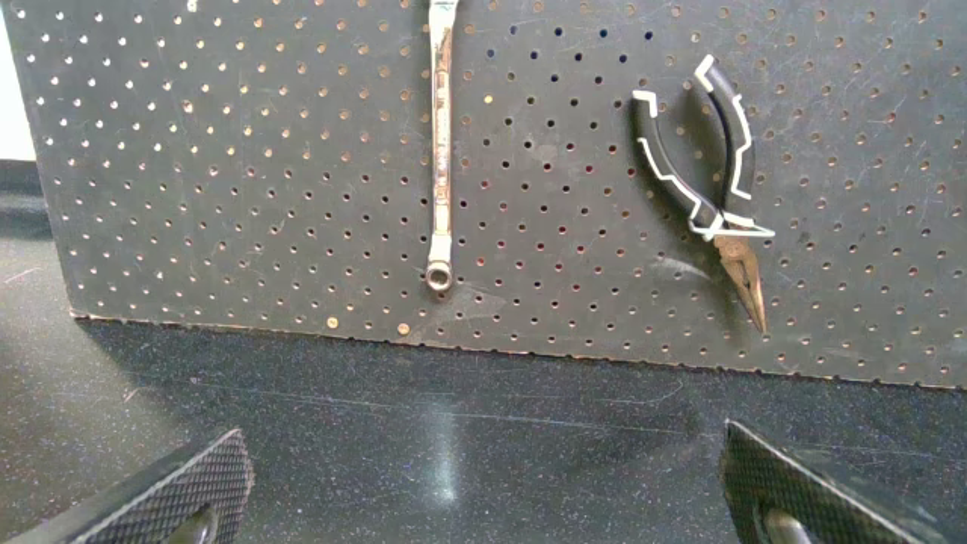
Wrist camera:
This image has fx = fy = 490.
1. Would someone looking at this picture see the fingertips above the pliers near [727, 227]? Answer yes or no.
No.
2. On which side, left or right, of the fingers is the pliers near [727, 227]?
Should be right.
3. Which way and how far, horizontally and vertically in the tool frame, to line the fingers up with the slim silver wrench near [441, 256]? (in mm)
The gripper should go 35 mm to the left and 59 mm down.
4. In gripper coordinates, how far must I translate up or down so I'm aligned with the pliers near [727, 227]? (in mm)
The up/down offset of the pliers near [727, 227] from the tool axis, in the tool frame, is 33 mm down.
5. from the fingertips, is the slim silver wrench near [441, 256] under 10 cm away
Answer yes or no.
No.
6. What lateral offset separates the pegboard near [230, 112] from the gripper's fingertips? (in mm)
From here, 174 mm to the left.
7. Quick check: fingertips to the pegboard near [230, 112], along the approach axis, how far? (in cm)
24.9 cm in the pointing direction.
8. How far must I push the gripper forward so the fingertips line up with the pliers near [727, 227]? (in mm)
Looks like 217 mm.
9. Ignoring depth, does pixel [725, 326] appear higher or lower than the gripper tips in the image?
Pixel [725, 326] is higher in the image.
